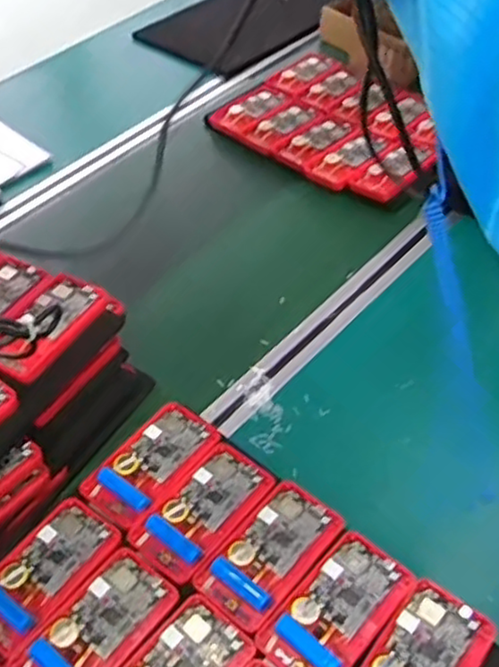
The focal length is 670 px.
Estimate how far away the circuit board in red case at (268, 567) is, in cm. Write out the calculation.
Opposite edges: (317, 499), (221, 608)
Real size ~ 11.5 cm
Apparent size = sqrt((317 - 221)**2 + (608 - 499)**2) = 145 px
Distance from the camera = focal length * real size / apparent size = 670 * 11.5 / 145 = 53.1 cm
